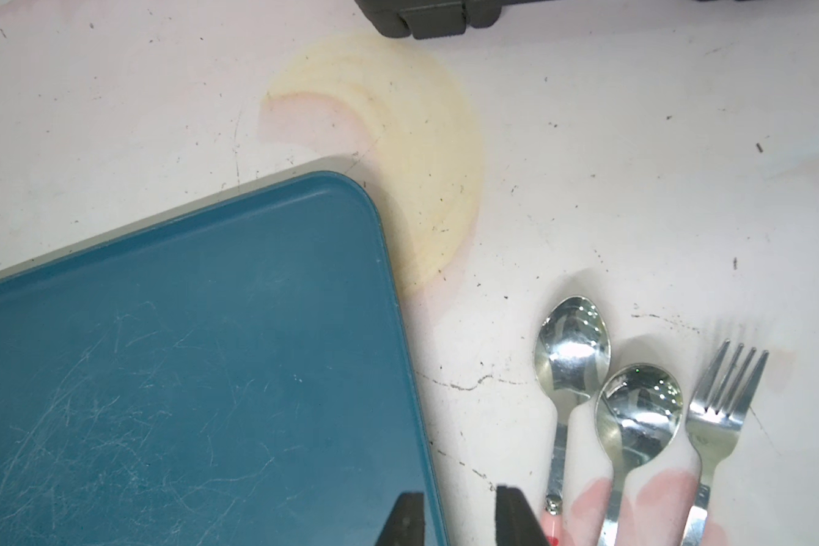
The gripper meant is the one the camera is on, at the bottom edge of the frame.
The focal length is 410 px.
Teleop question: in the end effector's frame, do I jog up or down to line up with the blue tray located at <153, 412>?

Down.

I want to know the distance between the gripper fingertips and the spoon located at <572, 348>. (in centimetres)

11.0 centimetres.

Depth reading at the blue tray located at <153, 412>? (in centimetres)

25.3 centimetres.

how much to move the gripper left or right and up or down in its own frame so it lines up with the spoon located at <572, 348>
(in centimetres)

5.3 centimetres right, then 2.3 centimetres down.

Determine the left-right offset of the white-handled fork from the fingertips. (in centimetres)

12.5 centimetres right.

